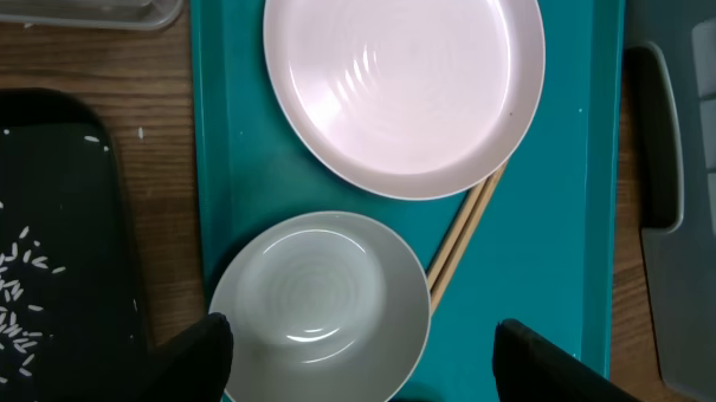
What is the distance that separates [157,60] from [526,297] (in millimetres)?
297

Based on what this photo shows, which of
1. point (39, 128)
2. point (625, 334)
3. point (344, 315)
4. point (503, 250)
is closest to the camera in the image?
point (39, 128)

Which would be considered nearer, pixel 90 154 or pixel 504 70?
pixel 90 154

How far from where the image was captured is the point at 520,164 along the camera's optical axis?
11.18 inches

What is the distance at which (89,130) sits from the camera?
203mm

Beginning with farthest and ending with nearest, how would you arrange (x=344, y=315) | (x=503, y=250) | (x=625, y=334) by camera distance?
(x=625, y=334), (x=503, y=250), (x=344, y=315)

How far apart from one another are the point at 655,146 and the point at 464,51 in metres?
0.18

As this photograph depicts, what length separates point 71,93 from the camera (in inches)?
7.93

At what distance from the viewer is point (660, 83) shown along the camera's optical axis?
11.18 inches

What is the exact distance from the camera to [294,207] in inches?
9.36

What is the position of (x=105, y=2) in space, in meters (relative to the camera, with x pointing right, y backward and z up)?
(-0.130, -0.197, 0.102)

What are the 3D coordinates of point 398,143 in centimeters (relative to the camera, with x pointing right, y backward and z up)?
(2.6, -24.9, 3.7)

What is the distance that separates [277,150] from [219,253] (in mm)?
69

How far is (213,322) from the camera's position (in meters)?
0.09

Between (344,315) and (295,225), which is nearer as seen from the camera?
(295,225)

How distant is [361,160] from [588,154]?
0.19 metres

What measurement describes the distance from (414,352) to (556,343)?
16.2 centimetres

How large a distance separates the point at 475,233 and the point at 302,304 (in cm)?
13.1

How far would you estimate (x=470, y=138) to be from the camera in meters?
0.26

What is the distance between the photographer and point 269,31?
21.0 cm

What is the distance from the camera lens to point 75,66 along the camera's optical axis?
201 millimetres

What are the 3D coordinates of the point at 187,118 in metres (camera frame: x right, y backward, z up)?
(-0.097, -0.219, 0.047)

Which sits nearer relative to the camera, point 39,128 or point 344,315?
point 39,128
